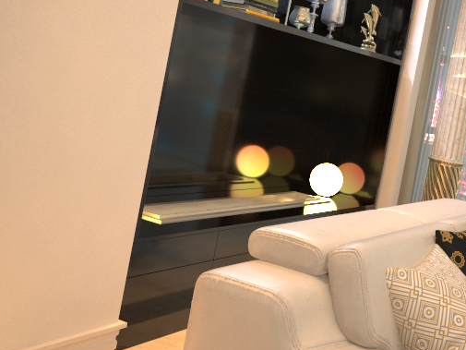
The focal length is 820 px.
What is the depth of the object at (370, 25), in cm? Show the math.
Edges: (372, 4), (366, 49)
Real span ≈ 28.4 cm
Apparent span = √((372 - 366)² + (49 - 4)²) = 45 px
Distance from the camera = focal length × real span / apparent span = 820 × 28.4 / 45 = 517.5 cm
